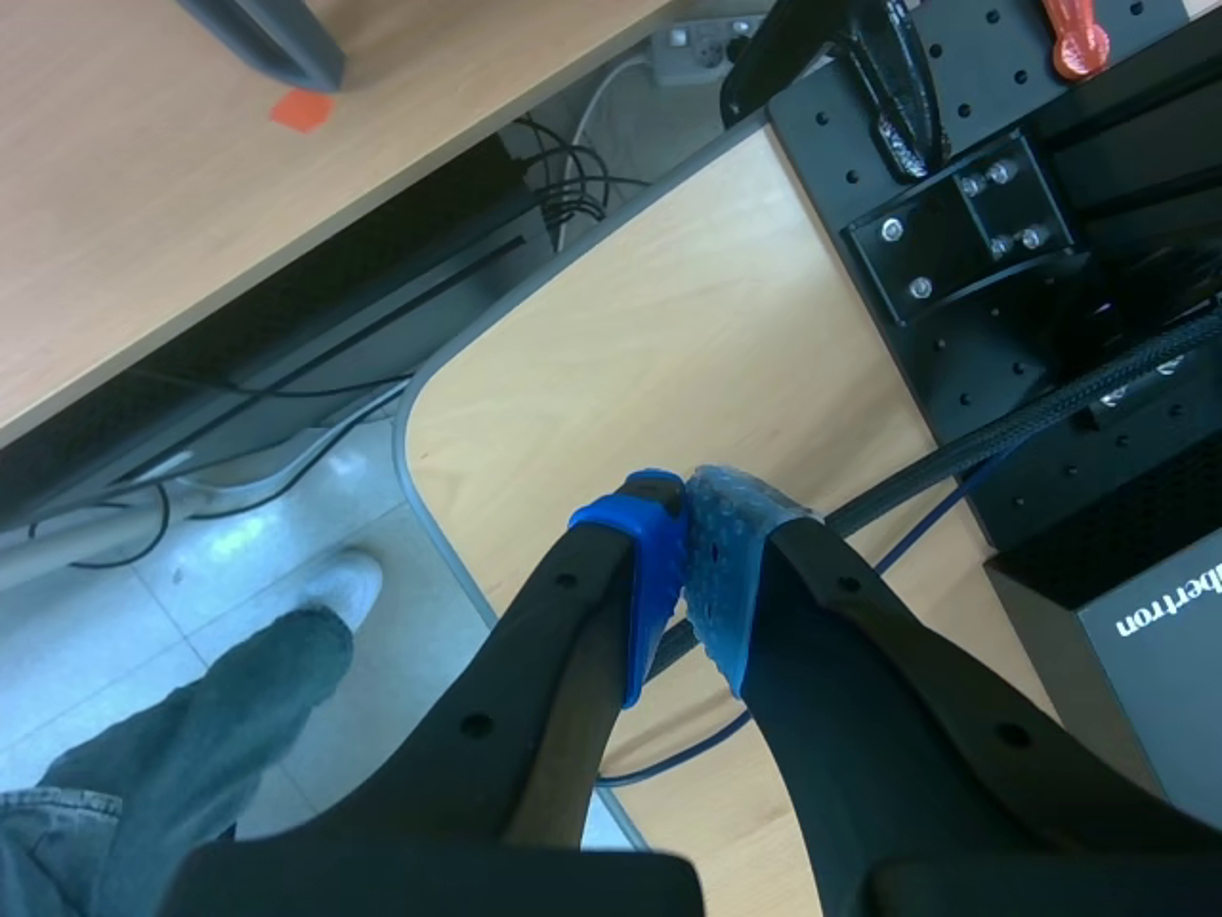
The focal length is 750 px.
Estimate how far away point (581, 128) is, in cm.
108.4
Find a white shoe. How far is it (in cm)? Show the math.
Location: (346, 583)
Edges: (315, 572), (374, 599)
Size in the image = sqrt((374 - 315)^2 + (599 - 572)^2) = 65 px
Physical size ≈ 9.6 cm
Distance = focal length * physical size / size in the image = 750 * 9.6 / 65 = 110.8 cm
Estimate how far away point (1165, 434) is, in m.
0.373
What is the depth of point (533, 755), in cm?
6.6
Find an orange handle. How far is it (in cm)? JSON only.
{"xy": [1079, 56], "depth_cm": 33.8}
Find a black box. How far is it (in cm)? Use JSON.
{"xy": [1114, 593], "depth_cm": 31.2}
